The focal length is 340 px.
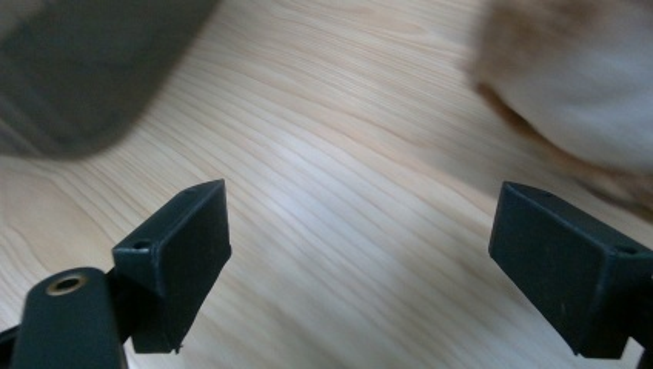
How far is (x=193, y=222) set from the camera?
0.235 feet

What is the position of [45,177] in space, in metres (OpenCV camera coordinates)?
(-0.128, -0.003, 0.151)

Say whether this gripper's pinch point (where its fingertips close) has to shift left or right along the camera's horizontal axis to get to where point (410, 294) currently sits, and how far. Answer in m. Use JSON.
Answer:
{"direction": "right", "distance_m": 0.022}

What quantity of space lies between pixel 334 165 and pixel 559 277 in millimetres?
102

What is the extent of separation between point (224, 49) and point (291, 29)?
1.88 inches

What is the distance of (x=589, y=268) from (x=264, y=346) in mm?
93

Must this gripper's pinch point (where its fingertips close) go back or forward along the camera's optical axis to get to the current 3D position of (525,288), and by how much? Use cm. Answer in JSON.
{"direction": "back", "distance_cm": 3.5}

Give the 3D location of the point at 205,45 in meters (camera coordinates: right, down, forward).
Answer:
(-0.077, -0.089, 0.214)

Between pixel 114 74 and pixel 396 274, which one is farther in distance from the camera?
pixel 114 74

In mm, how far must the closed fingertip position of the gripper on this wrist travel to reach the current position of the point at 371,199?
34

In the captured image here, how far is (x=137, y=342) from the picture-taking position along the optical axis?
0.064 meters

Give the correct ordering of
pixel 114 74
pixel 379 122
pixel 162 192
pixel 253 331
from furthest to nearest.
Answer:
1. pixel 114 74
2. pixel 379 122
3. pixel 162 192
4. pixel 253 331

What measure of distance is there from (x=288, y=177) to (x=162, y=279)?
0.305 ft

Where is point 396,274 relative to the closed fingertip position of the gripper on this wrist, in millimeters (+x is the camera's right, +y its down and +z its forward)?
(18, 27, 12)

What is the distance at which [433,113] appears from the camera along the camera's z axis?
17.6 centimetres

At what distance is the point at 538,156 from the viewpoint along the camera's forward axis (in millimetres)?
159

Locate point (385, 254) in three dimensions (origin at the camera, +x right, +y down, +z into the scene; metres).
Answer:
(0.023, 0.027, 0.129)

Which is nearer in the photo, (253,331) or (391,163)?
(253,331)

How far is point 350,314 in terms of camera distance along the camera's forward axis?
117 mm

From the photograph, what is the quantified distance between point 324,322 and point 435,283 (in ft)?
0.140

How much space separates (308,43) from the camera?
215 millimetres

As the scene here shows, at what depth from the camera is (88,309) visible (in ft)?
0.170

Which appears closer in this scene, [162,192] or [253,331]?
[253,331]

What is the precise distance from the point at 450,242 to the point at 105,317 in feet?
0.382

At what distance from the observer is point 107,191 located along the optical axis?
14.6 centimetres

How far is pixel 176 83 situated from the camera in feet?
0.625

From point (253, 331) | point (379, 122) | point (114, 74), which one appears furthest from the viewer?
point (114, 74)
